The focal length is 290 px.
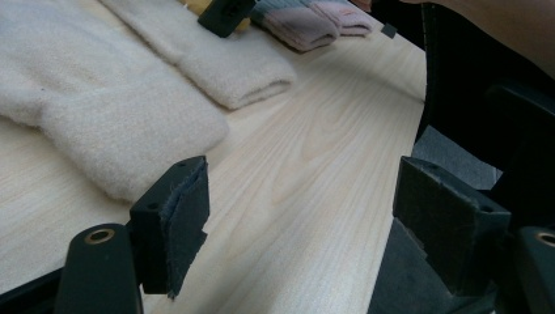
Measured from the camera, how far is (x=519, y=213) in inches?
14.39

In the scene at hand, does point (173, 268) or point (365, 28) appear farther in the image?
point (365, 28)

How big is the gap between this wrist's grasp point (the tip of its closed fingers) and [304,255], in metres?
0.051

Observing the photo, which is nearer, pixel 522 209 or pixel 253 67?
pixel 253 67

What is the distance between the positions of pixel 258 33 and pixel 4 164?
209 mm

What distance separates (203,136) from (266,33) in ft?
0.540

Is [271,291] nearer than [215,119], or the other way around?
[271,291]

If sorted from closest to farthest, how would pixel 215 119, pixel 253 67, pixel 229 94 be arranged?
1. pixel 215 119
2. pixel 229 94
3. pixel 253 67

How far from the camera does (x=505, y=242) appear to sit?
0.066m

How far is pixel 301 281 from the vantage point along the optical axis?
0.439 ft

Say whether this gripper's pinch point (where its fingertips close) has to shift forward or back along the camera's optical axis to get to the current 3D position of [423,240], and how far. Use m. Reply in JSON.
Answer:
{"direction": "back", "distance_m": 0.028}

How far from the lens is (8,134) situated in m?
0.126

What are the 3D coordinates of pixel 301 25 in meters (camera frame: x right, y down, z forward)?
(0.023, -0.127, 0.272)

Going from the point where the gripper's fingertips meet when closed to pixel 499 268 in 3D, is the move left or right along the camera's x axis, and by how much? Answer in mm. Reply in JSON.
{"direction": "right", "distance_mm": 43}

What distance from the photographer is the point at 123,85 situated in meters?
0.147

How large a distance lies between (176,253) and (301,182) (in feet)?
0.355

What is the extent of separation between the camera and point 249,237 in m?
0.138

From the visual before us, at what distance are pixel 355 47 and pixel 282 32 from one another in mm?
112

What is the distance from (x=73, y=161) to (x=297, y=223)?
108 millimetres

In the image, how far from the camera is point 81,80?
14.0 centimetres

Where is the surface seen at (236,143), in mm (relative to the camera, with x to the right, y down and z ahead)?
(-25, -8, 173)

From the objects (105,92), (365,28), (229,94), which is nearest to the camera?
(105,92)

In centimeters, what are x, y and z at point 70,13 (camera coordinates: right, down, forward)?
(-13.9, -9.6, 18.8)

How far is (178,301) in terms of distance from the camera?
111 millimetres

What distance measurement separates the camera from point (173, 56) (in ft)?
0.630

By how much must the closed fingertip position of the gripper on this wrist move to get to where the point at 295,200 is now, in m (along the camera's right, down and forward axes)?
(0.000, 0.017, 0.049)
